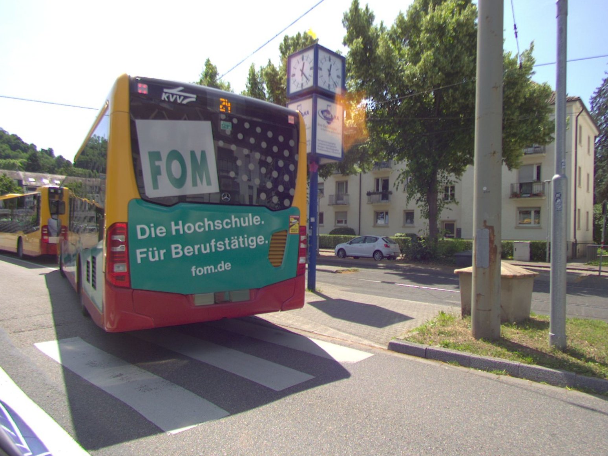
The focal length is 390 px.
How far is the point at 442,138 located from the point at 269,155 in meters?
15.7

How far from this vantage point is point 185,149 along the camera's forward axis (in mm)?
4436

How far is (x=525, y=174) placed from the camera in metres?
26.7

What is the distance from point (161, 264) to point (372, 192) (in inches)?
1238

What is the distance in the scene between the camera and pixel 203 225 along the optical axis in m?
4.52

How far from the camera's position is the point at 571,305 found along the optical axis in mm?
8744

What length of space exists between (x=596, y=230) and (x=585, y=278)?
84.0ft

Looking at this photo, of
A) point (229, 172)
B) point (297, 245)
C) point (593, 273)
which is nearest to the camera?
point (229, 172)

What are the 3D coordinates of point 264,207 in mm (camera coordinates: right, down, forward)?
(-502, -255, 4990)

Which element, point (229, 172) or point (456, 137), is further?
point (456, 137)

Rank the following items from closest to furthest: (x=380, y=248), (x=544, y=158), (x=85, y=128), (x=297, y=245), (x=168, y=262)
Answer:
(x=168, y=262) → (x=297, y=245) → (x=85, y=128) → (x=380, y=248) → (x=544, y=158)

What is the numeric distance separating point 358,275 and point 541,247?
14.7 meters

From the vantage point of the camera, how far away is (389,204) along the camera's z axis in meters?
33.8

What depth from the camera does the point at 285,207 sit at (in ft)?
17.0

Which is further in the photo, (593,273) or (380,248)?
(380,248)

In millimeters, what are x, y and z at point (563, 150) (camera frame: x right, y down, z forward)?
(2940, -859, 4313)

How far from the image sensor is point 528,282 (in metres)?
5.97

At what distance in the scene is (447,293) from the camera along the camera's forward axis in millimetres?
10270

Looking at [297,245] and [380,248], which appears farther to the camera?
[380,248]

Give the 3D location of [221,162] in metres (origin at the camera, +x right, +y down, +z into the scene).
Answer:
(-0.96, -0.74, 4.62)

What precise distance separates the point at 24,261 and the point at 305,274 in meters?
16.0

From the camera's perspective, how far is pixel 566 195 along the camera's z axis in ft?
14.1

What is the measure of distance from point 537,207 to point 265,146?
26.7 meters
